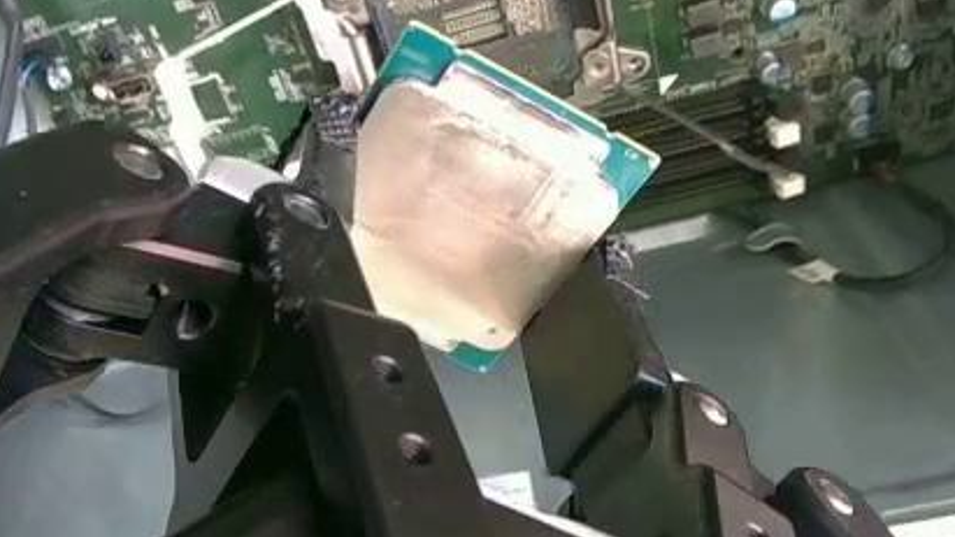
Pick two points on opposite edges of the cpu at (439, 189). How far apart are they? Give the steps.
Physical span ≈ 4.1 cm
Edges: (357, 142), (573, 266)
Span in pixels = √((573 − 357)² + (266 − 142)²) = 249 px
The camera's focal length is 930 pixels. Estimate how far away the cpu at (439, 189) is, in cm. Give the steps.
Depth = focal length × physical span / span in pixels = 930 × 4.1 / 249 = 15.3 cm
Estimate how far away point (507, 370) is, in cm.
29.7
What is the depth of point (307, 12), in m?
0.28
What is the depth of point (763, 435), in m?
0.25
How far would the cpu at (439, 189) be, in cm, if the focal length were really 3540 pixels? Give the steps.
Depth = focal length × physical span / span in pixels = 3540 × 4.1 / 249 = 58.3 cm
